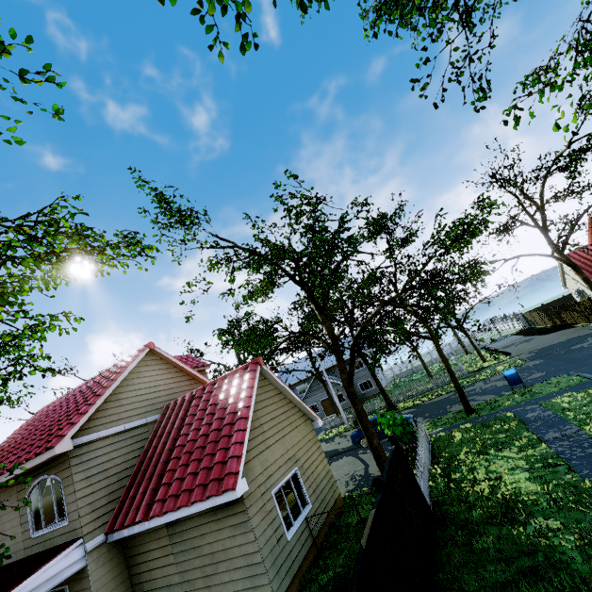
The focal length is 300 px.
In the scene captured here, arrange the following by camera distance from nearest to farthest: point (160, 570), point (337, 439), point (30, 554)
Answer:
point (160, 570) → point (30, 554) → point (337, 439)

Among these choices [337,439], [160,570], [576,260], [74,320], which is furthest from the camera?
[576,260]

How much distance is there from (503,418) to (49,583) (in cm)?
1796

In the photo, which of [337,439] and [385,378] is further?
[385,378]

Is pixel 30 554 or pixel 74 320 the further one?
pixel 74 320

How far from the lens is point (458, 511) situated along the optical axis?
853cm

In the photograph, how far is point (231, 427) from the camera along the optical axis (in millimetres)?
9723

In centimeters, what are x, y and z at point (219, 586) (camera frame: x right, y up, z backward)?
(-210, -796, -821)

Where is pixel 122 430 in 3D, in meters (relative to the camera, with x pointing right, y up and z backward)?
(-6.55, -5.07, -11.36)

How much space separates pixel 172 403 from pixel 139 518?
464 centimetres

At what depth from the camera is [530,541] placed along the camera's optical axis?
20.8 feet

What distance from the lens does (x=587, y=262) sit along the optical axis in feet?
104

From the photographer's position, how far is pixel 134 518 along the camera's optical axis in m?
9.11

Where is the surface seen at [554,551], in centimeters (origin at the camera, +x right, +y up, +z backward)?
(528, -523, -611)

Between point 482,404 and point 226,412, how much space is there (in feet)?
51.3

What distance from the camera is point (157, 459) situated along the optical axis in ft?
35.0

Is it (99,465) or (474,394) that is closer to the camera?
(99,465)

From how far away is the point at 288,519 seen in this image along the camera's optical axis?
998 centimetres

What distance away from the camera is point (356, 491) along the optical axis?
12.6 meters

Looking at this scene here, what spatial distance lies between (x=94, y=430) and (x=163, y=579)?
513 cm

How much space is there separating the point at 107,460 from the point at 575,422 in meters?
16.9

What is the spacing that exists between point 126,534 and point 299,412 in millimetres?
7056

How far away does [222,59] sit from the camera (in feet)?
11.7
